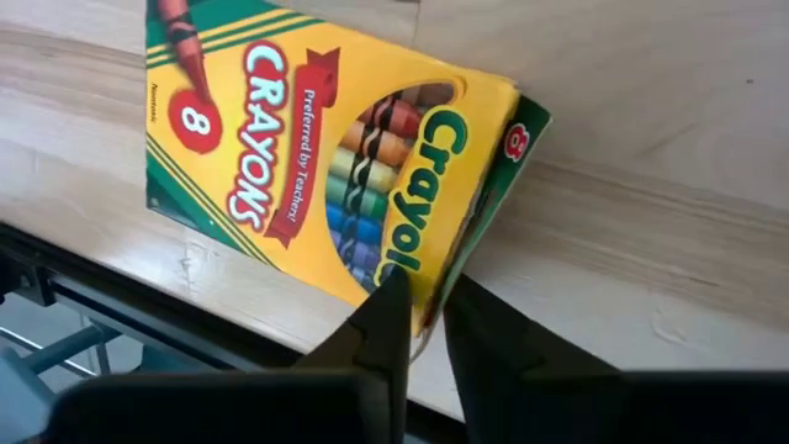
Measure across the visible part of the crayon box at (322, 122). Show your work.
True span ≈ 6.2 cm
Opposite edges: (264, 262), (360, 35)
Span in the image = √((360 - 264)² + (262 - 35)²) = 246 px
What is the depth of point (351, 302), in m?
0.103
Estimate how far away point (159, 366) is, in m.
0.159
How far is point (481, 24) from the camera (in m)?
0.082
